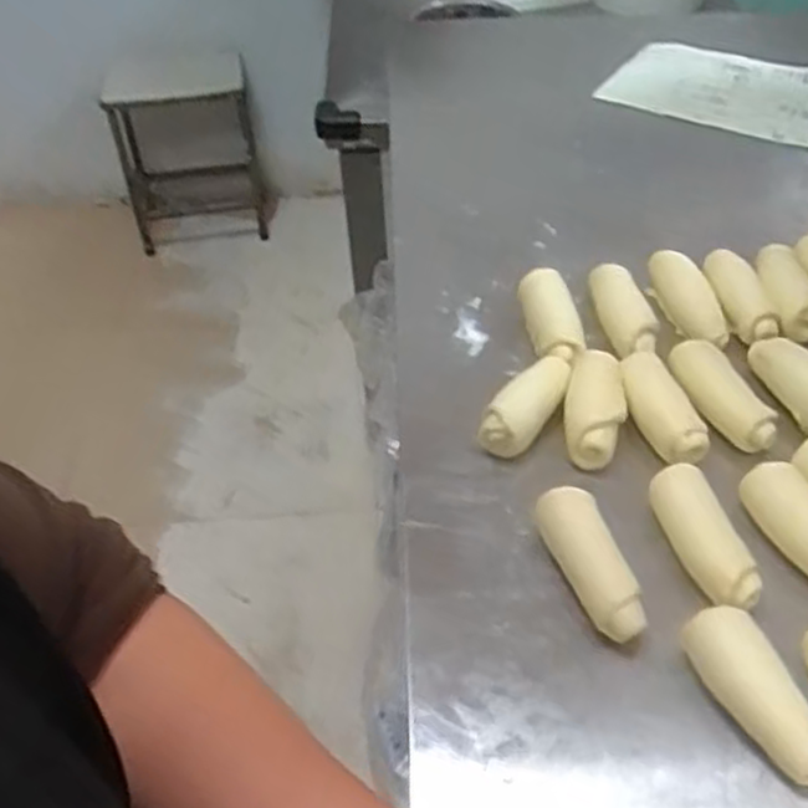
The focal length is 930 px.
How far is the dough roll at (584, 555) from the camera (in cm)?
52.5
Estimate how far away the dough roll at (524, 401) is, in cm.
62.6
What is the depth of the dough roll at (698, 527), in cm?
54.0
